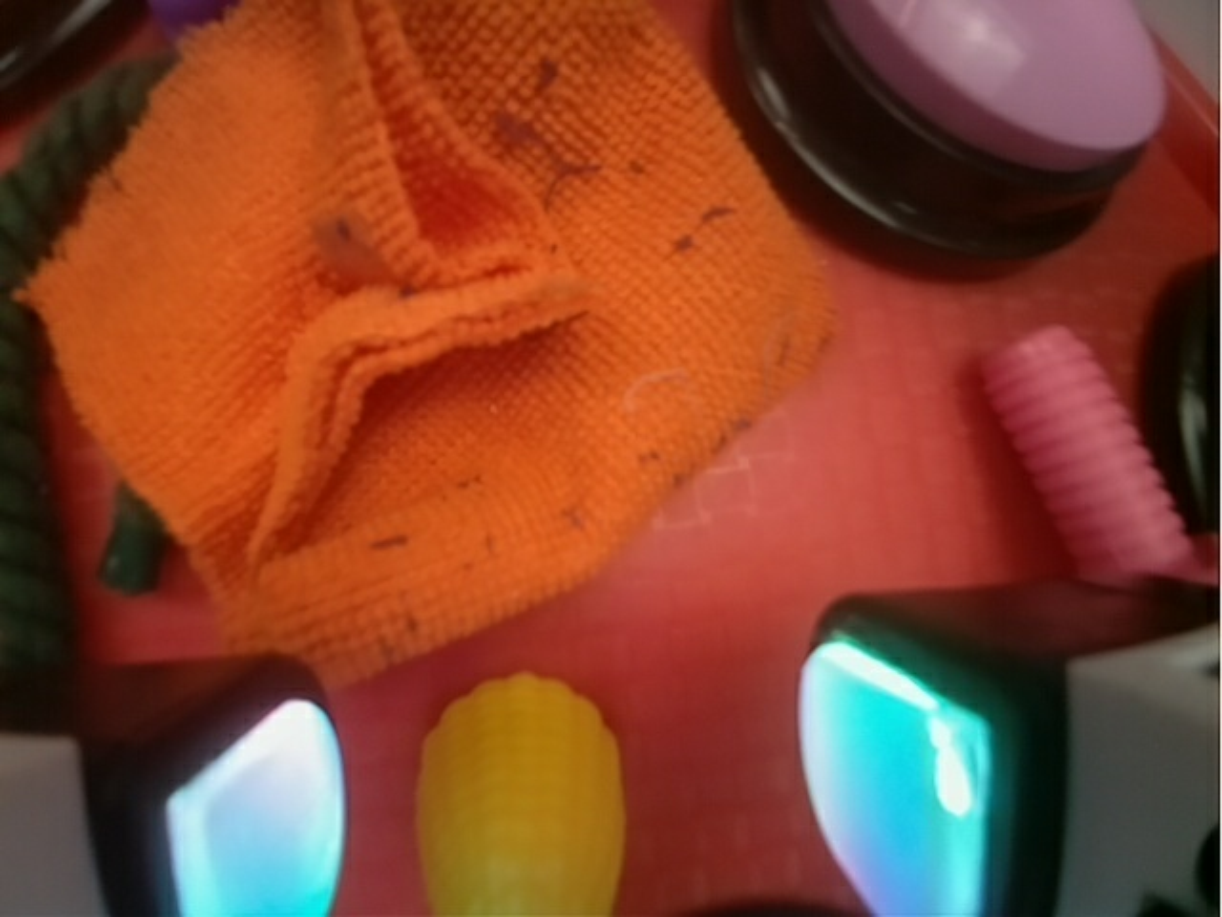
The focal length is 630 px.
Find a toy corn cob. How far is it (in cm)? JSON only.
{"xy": [520, 795], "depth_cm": 8.1}
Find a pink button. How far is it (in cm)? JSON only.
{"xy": [993, 77], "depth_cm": 8.6}
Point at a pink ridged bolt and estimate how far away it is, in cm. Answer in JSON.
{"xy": [1079, 447], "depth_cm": 9.8}
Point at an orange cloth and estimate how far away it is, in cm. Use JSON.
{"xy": [440, 325], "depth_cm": 7.0}
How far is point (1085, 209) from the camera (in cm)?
10.7
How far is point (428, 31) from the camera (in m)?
0.074
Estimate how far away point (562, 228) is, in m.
0.088
